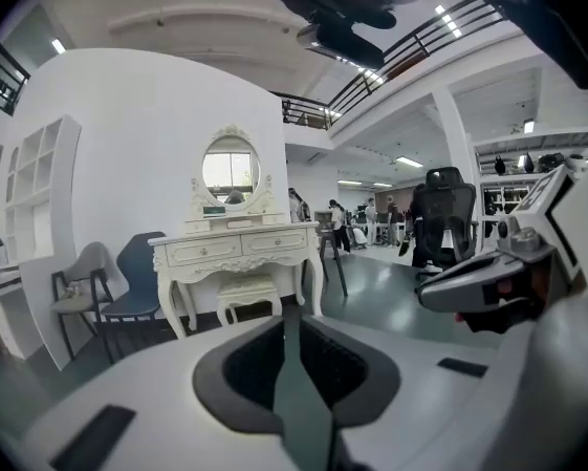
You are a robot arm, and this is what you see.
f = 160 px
Prompt: Please tell me whether the surface at 419,142 or the white dressing table located at 237,249 is farther from the camera.
Response: surface at 419,142

Prompt: Looking at this photo, what's the depth of the cream stool located at 247,297 in millimeters?
Response: 787

Prompt: So how far away from us is the surface at 365,303 in this picture in millimeters?
Response: 1177

Prompt: the surface at 356,298 further than 900 mm from cam
Response: yes

Prompt: Compute the depth of the surface at 191,146 in camera coordinates. (Unit: millimeters)
Response: 908

Prompt: Give me the depth of the surface at 264,137. (Unit: millimeters)
Response: 1126

Prompt: Find out if the surface at 343,124 is farther than 6000 mm from the camera
Response: no

